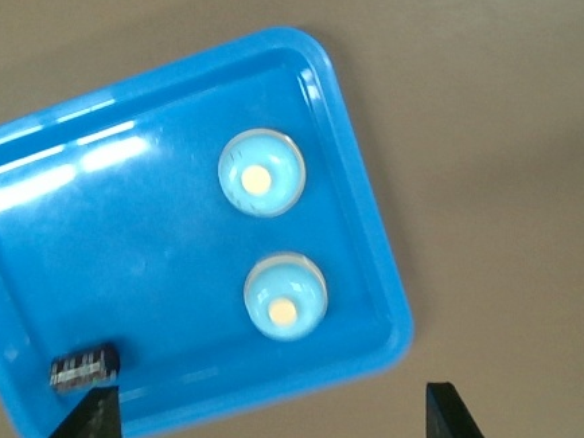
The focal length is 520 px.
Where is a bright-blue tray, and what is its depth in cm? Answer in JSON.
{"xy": [78, 223], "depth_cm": 41.8}
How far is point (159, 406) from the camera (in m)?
0.42
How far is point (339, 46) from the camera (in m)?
0.39
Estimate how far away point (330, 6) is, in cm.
38.0
